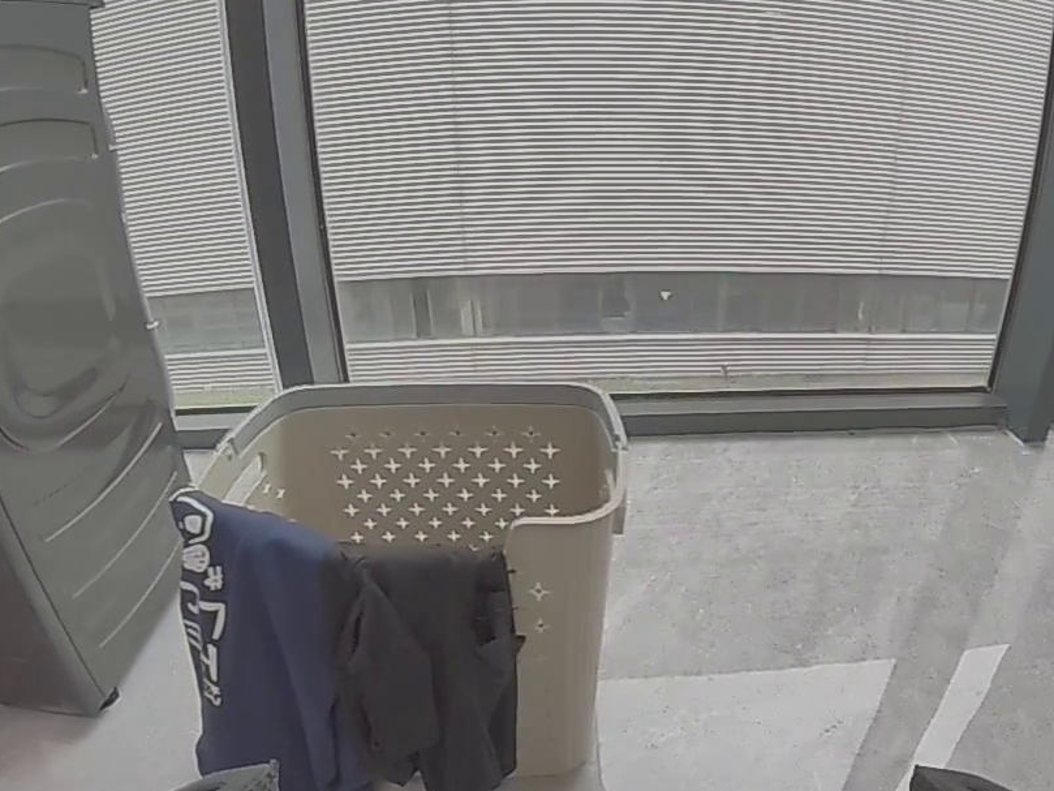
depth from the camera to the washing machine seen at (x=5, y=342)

56.9 cm

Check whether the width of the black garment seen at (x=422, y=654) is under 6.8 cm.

no

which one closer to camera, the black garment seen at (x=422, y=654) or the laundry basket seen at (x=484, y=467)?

the black garment

